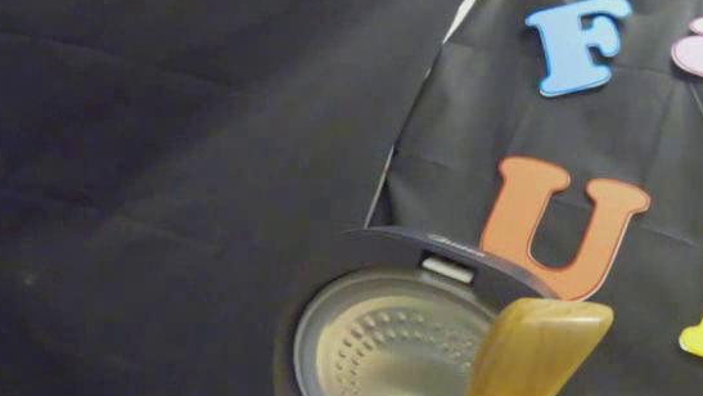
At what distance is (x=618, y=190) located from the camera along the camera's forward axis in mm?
690

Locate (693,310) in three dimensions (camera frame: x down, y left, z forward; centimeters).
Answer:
(21.0, -58.5, 51.5)

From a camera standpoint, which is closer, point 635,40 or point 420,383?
point 420,383

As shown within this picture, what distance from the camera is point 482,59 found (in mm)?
997

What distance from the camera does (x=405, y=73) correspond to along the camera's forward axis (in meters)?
0.978

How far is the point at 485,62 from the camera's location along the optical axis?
992mm

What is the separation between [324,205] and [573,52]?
727mm

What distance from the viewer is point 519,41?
97.1cm

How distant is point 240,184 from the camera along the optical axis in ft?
2.777

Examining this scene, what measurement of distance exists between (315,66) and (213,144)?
28.3 cm

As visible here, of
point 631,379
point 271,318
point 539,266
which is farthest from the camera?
point 271,318

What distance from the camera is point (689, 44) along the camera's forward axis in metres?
0.663

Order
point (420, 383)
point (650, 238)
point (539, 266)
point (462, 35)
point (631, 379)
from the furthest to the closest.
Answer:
point (462, 35)
point (539, 266)
point (650, 238)
point (631, 379)
point (420, 383)

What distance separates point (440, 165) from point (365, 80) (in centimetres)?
28.6

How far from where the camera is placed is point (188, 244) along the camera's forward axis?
0.811 m

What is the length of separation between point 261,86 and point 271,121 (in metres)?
0.088

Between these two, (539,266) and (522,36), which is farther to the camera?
(522,36)

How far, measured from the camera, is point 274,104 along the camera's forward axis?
0.851m

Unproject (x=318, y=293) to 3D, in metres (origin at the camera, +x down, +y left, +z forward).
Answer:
(0.065, 0.022, 0.250)

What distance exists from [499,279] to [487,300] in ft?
0.045

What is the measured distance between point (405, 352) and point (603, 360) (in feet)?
1.923

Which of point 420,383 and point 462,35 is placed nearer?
point 420,383

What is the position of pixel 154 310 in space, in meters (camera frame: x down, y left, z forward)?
(0.240, 0.439, 0.789)
